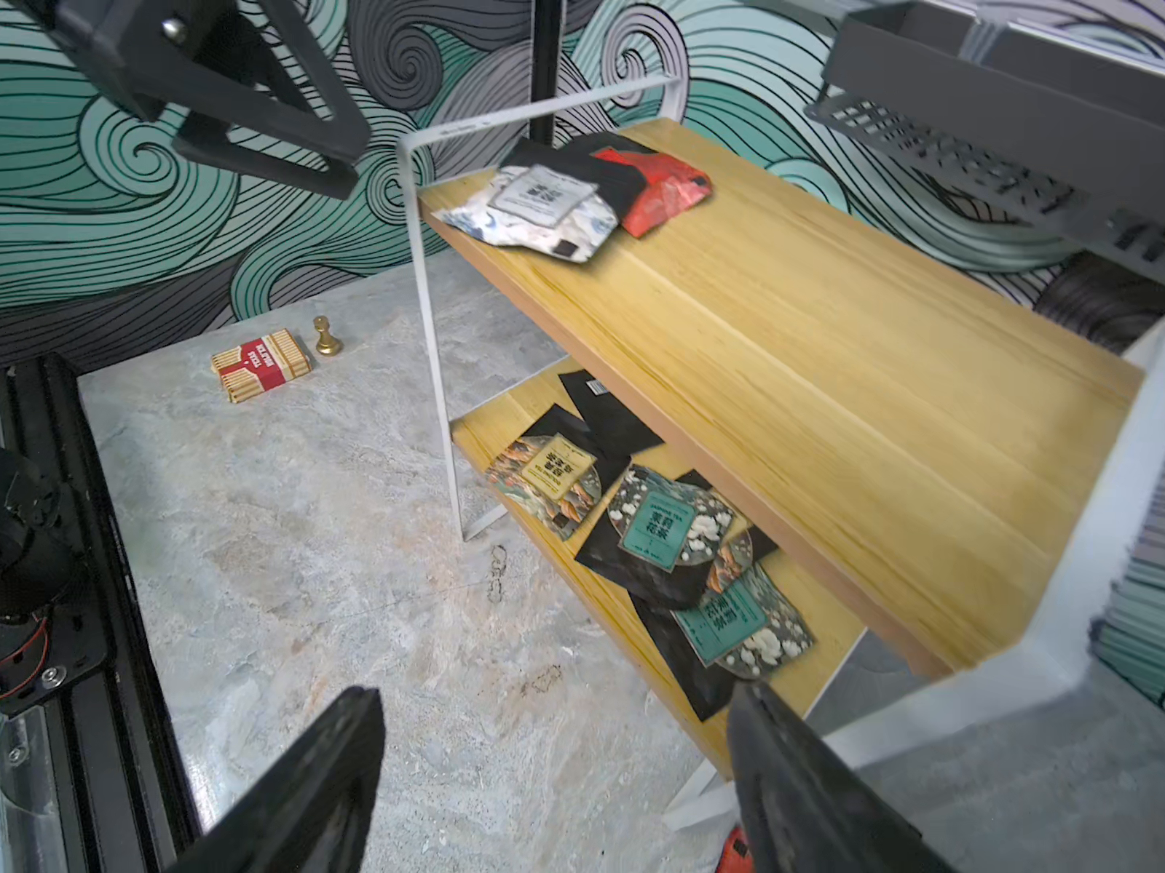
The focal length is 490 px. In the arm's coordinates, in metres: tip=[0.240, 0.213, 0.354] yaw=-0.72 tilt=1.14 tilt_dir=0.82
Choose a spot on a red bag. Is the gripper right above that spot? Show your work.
Red bag: pixel (676, 186)
Going straight down, the gripper lands at: (518, 817)
Offset right in the image ≈ 0.069 m
Offset up in the image ≈ 0.236 m
Image right, in the arm's axes = (cos(yaw), sin(yaw)) = (cos(-0.72), sin(-0.72)) = (0.752, -0.659)
Image up, in the arm's axes = (-sin(yaw), cos(yaw)) = (0.659, 0.752)
Move = offset right × image right + offset up × image up = 0.069 × (0.752, -0.659) + 0.236 × (0.659, 0.752) = (0.207, 0.132) m
New position = tip + move = (0.240, 0.213) + (0.207, 0.132) = (0.447, 0.345) m
Length of the move = √(0.207² + 0.132²) = 0.246 m
Lined up (within 0.02 m)? 0.246 ≥ 0.02, so no
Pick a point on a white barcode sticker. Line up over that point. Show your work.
White barcode sticker: pixel (541, 195)
Going straight down, the gripper lands at: (518, 817)
Offset right in the image ≈ -0.003 m
Offset up in the image ≈ 0.214 m
Image right, in the arm's axes = (cos(yaw), sin(yaw)) = (cos(-0.72), sin(-0.72)) = (0.752, -0.659)
Image up, in the arm's axes = (-sin(yaw), cos(yaw)) = (0.659, 0.752)
Move = offset right × image right + offset up × image up = -0.003 × (0.752, -0.659) + 0.214 × (0.659, 0.752) = (0.139, 0.163) m
New position = tip + move = (0.240, 0.213) + (0.139, 0.163) = (0.379, 0.376) m
Length of the move = √(0.139² + 0.163²) = 0.214 m
Already lined up (within 0.02 m)? 0.214 ≥ 0.02, so no
